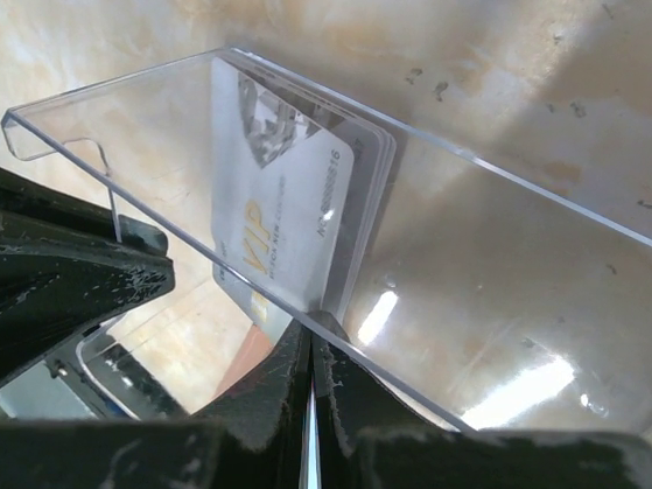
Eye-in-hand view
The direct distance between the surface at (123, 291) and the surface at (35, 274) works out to 0.026 meters.
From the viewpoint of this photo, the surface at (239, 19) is 0.133 meters away.
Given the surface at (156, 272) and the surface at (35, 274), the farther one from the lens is the surface at (156, 272).
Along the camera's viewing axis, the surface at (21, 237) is 0.114 meters out.
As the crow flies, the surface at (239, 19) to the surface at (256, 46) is 0.008 meters.
